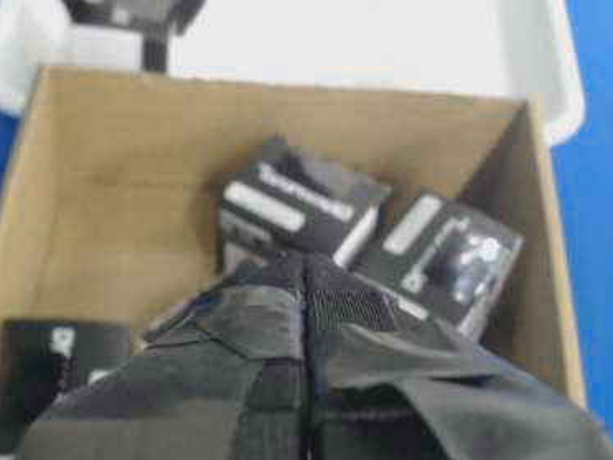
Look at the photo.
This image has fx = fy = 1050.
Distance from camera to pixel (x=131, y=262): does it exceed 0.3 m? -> yes
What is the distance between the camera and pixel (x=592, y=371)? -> around 0.439 m
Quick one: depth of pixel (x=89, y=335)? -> around 0.379 m
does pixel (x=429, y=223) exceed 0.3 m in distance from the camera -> yes
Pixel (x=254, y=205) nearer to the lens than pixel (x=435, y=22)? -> yes
